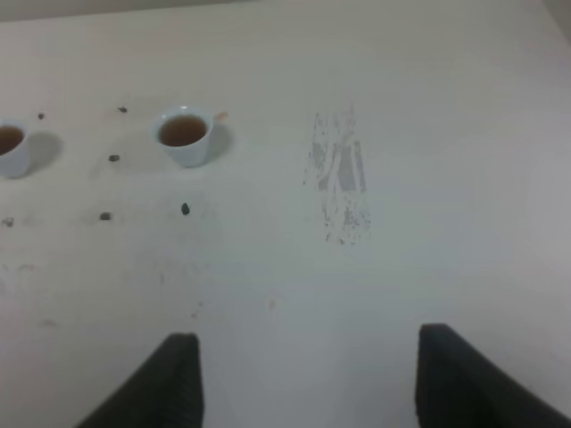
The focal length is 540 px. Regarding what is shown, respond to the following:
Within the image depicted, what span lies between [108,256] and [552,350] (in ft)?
1.29

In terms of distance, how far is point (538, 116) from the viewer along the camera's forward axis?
50.9 cm

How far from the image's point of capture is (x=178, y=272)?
426 millimetres

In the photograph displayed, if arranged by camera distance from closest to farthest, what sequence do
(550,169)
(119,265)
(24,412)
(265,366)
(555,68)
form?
(24,412) < (265,366) < (119,265) < (550,169) < (555,68)

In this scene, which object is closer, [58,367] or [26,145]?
[58,367]

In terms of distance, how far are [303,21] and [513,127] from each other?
0.27m

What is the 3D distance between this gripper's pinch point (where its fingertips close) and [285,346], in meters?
0.27

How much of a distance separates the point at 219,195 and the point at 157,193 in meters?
0.06

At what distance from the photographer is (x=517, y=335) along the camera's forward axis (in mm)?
112

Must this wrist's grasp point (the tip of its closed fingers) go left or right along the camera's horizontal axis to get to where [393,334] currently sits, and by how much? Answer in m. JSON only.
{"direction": "right", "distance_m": 0.072}

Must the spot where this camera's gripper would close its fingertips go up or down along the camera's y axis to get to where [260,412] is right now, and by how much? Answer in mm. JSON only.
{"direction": "down", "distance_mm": 96}

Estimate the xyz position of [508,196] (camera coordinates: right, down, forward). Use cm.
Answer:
(18.7, -1.8, 45.0)

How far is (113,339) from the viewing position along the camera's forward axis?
0.39 m

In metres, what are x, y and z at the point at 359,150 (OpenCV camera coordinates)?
(0.071, -0.062, 0.496)

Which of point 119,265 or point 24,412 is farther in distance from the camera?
point 119,265

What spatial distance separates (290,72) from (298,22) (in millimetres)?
96

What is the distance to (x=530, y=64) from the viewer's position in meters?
0.56

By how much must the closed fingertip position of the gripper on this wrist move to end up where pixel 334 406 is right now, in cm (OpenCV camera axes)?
(2.8, 9.1, 23.0)

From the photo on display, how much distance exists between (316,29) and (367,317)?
37.5 centimetres

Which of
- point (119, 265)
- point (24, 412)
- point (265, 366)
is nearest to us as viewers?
point (24, 412)

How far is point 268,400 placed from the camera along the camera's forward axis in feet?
1.17

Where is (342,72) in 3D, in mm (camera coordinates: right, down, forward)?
(62, -153, 571)

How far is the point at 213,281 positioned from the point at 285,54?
297 mm

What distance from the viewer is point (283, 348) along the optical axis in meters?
0.38

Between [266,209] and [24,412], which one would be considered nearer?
[24,412]

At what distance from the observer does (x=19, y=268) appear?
0.44 m

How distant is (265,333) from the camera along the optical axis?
0.39 m
